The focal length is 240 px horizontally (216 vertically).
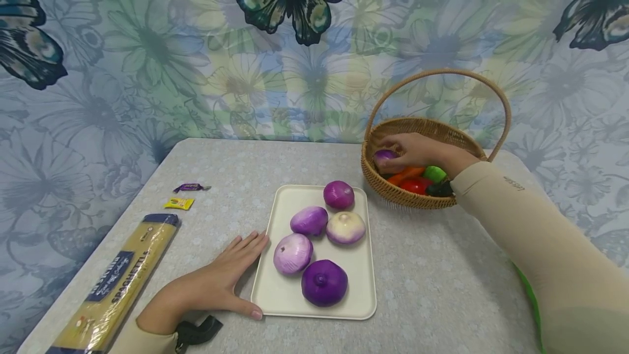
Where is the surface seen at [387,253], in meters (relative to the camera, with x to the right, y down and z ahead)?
(0.130, 0.172, 0.466)

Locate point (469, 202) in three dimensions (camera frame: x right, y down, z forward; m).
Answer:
(0.235, 0.047, 0.376)

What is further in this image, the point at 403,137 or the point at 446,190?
the point at 403,137

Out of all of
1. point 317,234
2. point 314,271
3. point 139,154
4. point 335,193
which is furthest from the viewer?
point 139,154

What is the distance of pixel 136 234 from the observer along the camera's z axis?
1.519 feet

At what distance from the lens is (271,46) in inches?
19.91

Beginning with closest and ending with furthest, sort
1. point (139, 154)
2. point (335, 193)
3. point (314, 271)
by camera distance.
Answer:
point (314, 271), point (335, 193), point (139, 154)

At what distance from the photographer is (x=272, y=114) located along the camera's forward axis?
652mm

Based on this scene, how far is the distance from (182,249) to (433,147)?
53.2cm

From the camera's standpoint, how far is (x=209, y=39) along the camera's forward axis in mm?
472

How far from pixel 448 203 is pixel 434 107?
0.976 feet

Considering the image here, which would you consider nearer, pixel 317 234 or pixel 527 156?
pixel 317 234

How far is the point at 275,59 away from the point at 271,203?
36.3 cm

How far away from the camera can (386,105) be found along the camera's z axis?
60.3cm

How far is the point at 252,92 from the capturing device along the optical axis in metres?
0.60

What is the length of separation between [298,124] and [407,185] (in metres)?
0.36

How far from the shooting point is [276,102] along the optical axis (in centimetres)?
62.5

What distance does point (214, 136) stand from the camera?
27.92 inches

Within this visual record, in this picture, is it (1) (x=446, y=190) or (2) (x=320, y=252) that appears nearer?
(1) (x=446, y=190)

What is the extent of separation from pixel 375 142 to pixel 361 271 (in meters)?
0.33

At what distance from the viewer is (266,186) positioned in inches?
23.18

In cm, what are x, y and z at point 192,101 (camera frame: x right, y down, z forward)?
(-33.0, -21.1, 60.4)

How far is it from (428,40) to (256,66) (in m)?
0.36
